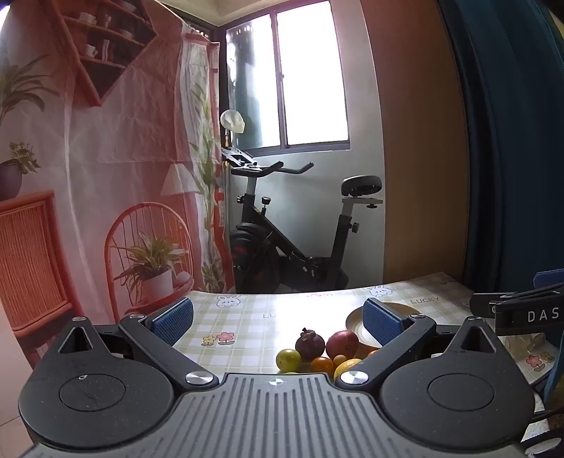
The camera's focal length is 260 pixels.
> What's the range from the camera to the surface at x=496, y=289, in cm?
58.7
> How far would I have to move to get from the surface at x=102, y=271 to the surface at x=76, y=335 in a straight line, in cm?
69.6
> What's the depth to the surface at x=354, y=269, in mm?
1668
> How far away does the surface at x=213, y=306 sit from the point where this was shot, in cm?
73.9
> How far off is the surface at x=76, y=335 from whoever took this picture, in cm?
7.4
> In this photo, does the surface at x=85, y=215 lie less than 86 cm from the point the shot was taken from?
Yes.
